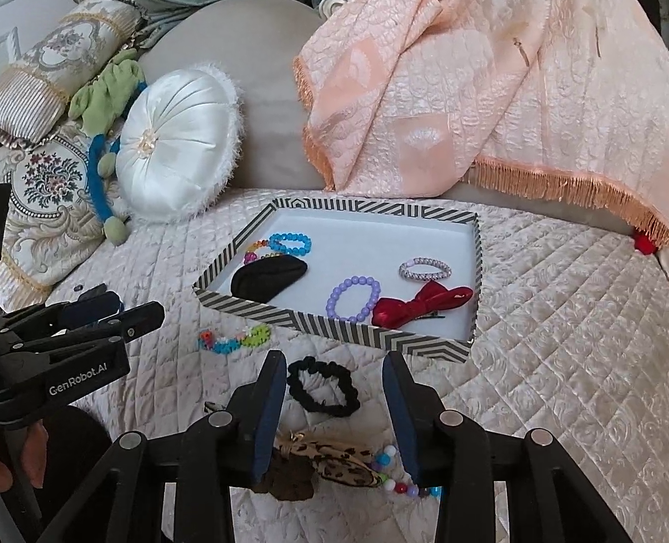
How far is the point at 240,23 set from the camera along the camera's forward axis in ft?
1.663

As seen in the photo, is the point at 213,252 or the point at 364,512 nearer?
the point at 364,512

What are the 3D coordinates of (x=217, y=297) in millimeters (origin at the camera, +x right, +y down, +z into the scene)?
(-139, 30, 348)

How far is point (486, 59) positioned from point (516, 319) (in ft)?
1.329

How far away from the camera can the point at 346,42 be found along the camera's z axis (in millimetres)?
442

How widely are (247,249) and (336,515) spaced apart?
375mm

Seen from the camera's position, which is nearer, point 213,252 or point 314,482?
point 314,482

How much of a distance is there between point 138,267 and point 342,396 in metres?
0.448

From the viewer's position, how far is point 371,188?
0.552 m

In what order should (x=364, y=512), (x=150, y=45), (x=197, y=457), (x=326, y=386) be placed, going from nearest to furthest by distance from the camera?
(x=197, y=457) < (x=364, y=512) < (x=326, y=386) < (x=150, y=45)

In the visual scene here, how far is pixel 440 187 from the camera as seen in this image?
0.489 m

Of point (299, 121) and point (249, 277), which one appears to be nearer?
point (249, 277)

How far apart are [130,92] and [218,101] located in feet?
1.395

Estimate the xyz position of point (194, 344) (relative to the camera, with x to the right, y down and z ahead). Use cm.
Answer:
(-16.6, 8.6, 33.4)

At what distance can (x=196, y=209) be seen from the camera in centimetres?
58.8

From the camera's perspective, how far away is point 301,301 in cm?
36.5

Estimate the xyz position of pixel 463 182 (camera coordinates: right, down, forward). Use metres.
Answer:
(0.218, -0.152, 0.476)

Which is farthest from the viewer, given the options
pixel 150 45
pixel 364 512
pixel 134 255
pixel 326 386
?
pixel 150 45

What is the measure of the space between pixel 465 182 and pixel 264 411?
500 mm

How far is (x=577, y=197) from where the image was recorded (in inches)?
14.71

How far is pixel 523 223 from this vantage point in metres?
0.429

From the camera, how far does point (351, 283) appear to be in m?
0.372

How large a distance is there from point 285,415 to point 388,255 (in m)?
0.243
